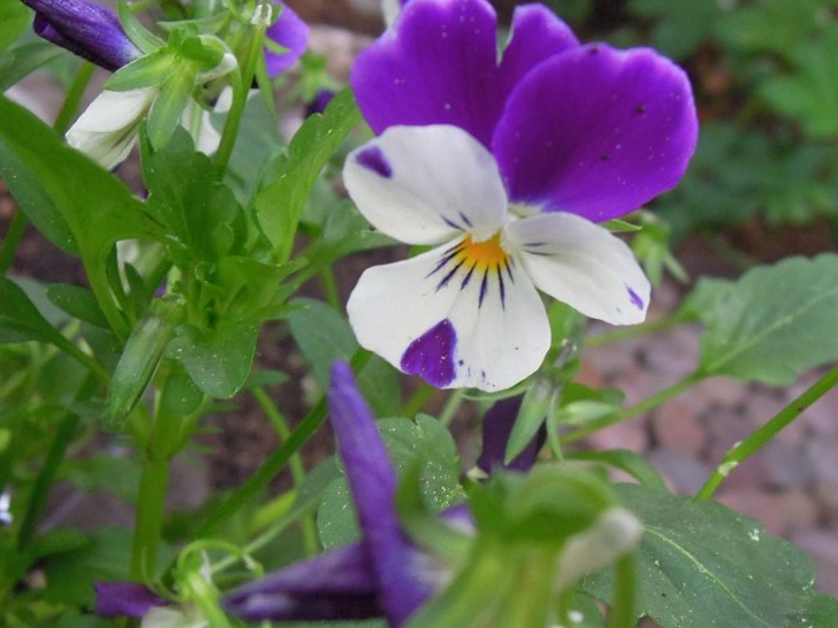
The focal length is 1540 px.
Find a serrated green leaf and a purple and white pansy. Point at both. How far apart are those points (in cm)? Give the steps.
Serrated green leaf: pixel (727, 577), depth ≈ 15.1 cm
Purple and white pansy: pixel (506, 182), depth ≈ 14.3 cm
Gap across the image ≈ 4.4 cm
Depth gap = 15.1 − 14.3 = 0.8 cm
Total distance = √(gap across the image² + depth gap²) = √(4.4² + 0.8²) = 4.5 cm
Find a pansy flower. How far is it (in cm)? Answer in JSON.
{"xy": [397, 600], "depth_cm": 10.7}
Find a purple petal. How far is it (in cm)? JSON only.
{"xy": [596, 132], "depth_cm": 13.8}
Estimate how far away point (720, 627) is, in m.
0.146
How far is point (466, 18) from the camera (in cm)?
13.7
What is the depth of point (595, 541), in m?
0.103
